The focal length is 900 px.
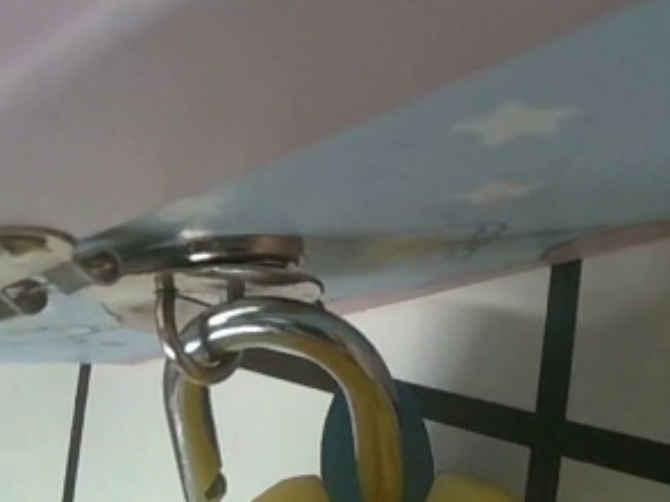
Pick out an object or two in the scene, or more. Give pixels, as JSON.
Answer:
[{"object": "padlock", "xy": [348, 375]}]

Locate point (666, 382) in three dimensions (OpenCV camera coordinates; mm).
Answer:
(34, 14, 92)

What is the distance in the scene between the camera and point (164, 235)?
0.069m

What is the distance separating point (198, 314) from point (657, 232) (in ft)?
0.152

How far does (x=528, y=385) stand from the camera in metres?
0.104

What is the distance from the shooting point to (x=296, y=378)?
13.1 centimetres

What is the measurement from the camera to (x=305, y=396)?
12.9 centimetres

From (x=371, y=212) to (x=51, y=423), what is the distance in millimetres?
130

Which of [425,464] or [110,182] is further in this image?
[425,464]

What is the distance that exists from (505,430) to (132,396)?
7.7 centimetres

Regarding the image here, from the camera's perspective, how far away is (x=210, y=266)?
75 mm

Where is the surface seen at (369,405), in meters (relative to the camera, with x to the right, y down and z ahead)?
(0.003, 0.014, 0.084)

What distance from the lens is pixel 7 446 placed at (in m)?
0.190

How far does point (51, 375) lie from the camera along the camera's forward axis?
0.592 feet

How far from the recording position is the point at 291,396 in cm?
13.1

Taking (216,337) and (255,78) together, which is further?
(216,337)
